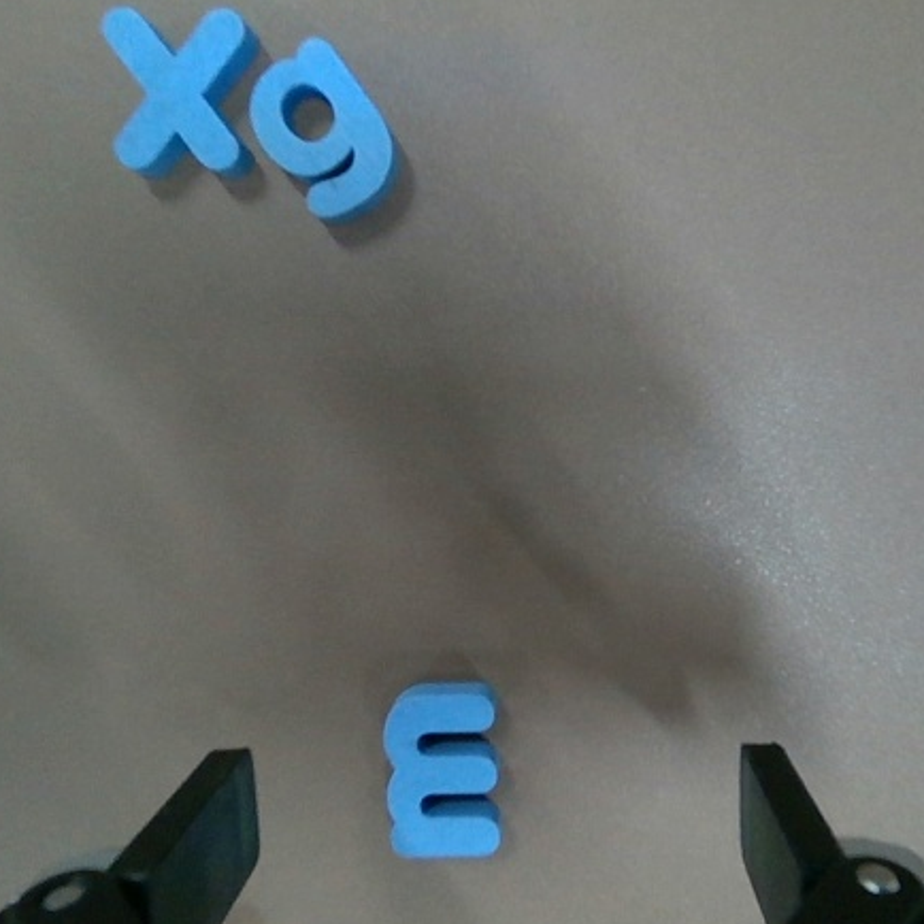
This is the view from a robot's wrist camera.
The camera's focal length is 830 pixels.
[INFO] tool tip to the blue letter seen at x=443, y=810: 2.9 cm
